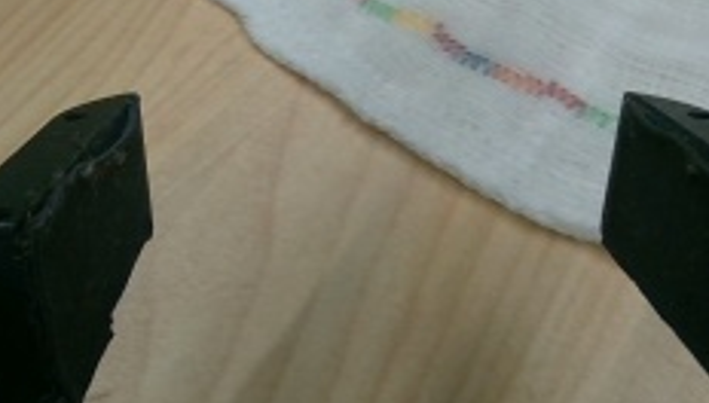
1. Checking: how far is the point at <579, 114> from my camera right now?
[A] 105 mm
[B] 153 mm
[B] 153 mm
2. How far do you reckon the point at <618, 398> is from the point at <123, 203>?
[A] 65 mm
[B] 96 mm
[B] 96 mm
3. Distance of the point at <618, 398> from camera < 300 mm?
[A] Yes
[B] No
[A] Yes
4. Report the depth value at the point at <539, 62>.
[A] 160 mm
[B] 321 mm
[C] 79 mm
[A] 160 mm
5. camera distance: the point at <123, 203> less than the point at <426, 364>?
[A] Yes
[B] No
[A] Yes
